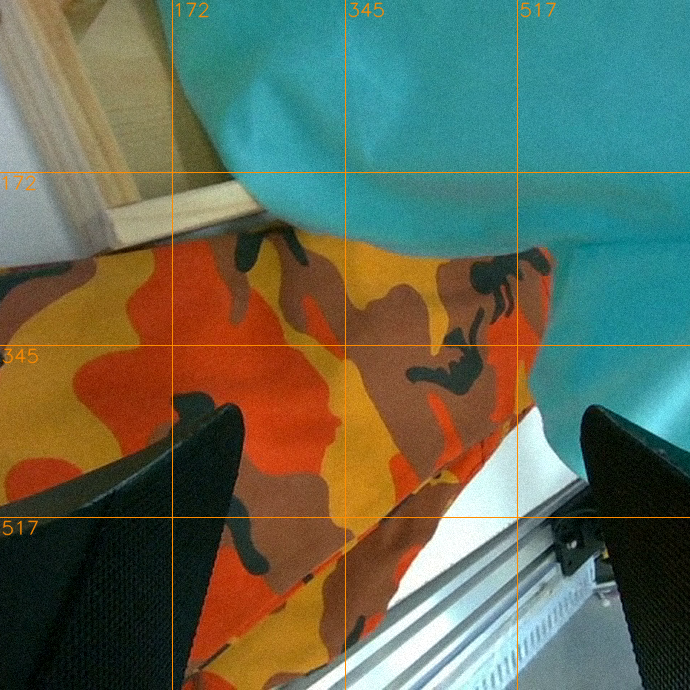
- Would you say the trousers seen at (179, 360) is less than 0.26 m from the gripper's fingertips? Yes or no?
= yes
